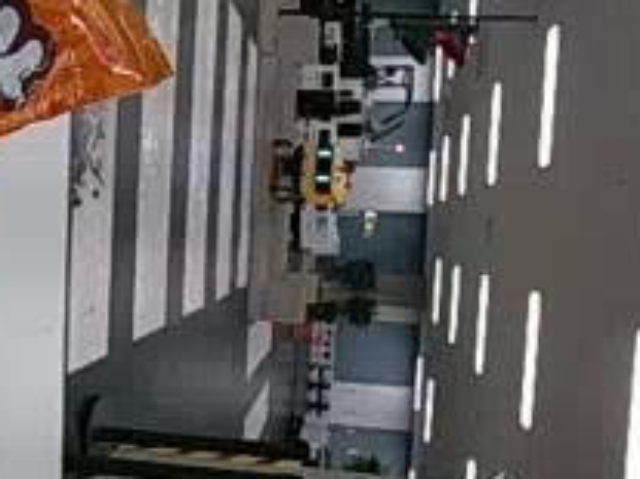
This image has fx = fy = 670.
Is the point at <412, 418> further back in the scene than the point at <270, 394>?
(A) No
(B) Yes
B

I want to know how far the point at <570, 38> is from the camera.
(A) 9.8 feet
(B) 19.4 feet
B

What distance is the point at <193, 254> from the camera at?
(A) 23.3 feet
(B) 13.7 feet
B

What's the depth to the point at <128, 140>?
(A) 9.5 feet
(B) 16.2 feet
A

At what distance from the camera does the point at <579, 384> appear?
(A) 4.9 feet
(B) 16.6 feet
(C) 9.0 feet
B

